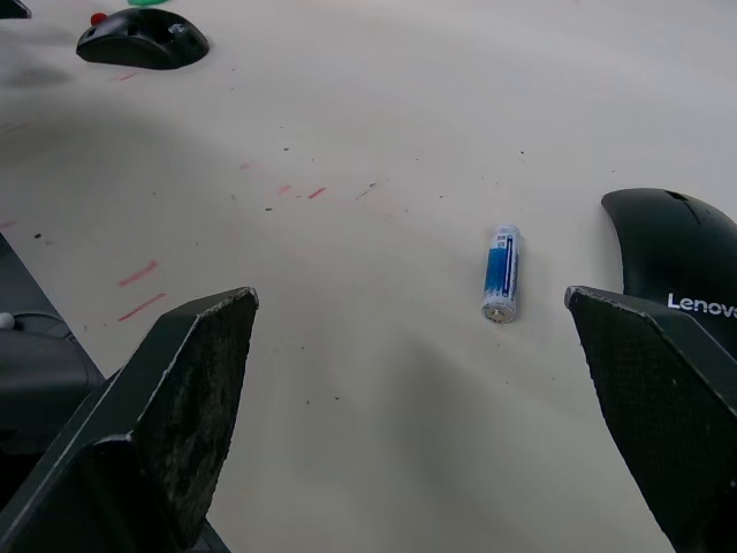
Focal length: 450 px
**Question:** I'm curious how wide the battery at 501,273 is. [centimeters]
**Answer:** 1.3

**Question:** How far is the cover at 675,255 from me, looking through this camera? [centimeters]
**Answer:** 17.9

**Question:** The battery at 501,273 to the cover at 675,255, how far? [centimeters]
**Answer:** 6.9

